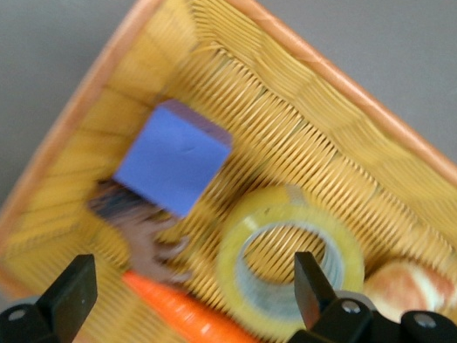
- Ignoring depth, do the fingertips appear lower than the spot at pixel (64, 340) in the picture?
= no
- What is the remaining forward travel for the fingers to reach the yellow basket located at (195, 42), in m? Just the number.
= 0.118
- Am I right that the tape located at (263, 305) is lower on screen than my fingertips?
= yes
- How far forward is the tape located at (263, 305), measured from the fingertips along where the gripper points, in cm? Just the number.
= 9.9
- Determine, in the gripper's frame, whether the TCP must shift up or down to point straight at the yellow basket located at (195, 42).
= up
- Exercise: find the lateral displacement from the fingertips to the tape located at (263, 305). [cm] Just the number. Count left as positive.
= -4.9
